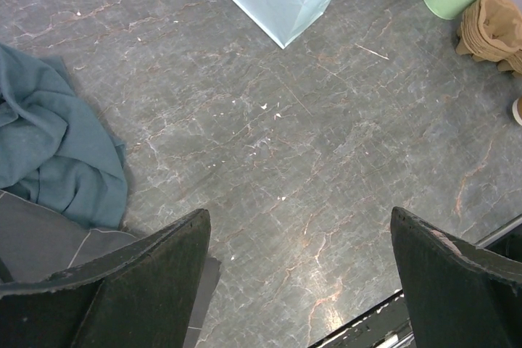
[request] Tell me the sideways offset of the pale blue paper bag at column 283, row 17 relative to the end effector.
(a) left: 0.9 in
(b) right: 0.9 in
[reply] (a)
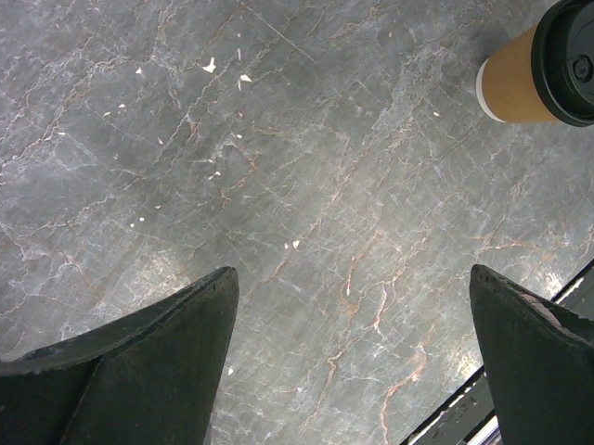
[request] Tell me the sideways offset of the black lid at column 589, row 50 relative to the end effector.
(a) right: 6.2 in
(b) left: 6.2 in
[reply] (a)
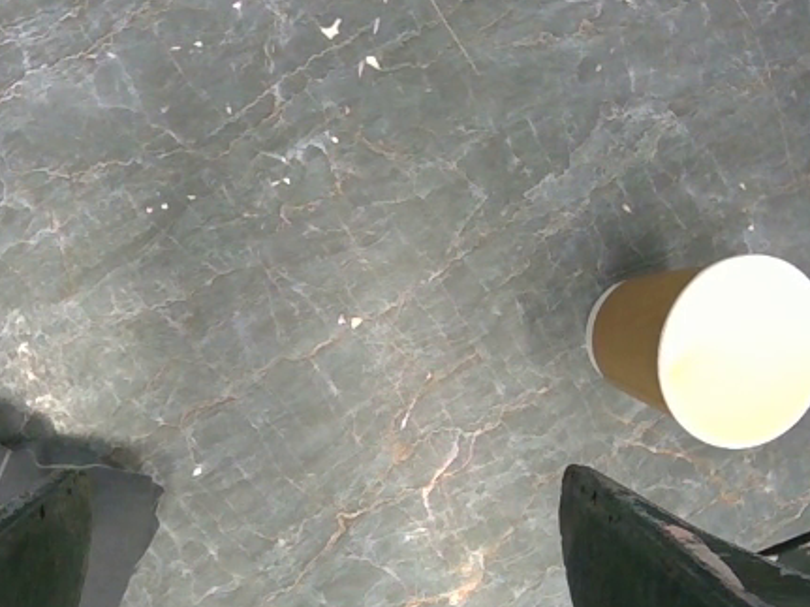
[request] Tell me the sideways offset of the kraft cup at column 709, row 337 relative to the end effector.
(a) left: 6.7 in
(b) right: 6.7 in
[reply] (b)
